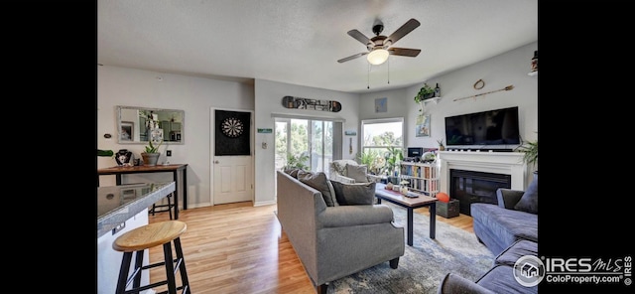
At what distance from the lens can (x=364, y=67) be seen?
3420 mm

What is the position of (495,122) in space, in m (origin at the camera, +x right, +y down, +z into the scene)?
(2.57, -0.35, 3.04)

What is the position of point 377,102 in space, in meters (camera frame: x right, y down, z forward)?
(1.39, -1.02, 4.88)

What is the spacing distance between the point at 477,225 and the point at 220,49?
147 inches

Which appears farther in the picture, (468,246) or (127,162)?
(127,162)

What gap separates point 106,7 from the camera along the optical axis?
1.90 meters

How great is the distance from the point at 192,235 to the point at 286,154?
2.62 m

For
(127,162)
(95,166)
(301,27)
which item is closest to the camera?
(95,166)

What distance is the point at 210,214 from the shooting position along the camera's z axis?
3508 millimetres

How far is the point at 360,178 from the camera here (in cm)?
393

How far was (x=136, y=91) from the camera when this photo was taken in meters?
3.47

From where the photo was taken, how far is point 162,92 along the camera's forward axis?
143 inches

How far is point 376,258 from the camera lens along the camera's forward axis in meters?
1.83

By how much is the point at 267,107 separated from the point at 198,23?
1.96m

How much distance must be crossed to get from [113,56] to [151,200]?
9.72 ft

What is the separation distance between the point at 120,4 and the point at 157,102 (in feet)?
6.71

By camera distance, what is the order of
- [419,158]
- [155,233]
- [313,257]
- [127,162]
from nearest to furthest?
[155,233]
[313,257]
[127,162]
[419,158]

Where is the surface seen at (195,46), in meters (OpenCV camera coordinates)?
(-1.53, -1.27, 2.65)

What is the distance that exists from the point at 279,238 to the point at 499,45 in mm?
3709

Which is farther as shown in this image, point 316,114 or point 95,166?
point 316,114

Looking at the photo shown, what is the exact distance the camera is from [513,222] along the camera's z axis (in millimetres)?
1849

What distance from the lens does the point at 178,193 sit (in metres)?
3.66
